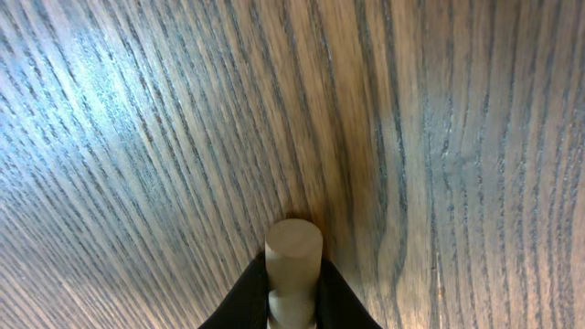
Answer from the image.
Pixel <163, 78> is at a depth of 3 inches.
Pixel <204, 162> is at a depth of 3 inches.
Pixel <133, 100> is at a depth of 3 inches.
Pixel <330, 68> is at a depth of 3 inches.
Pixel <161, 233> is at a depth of 4 inches.
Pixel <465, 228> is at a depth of 3 inches.
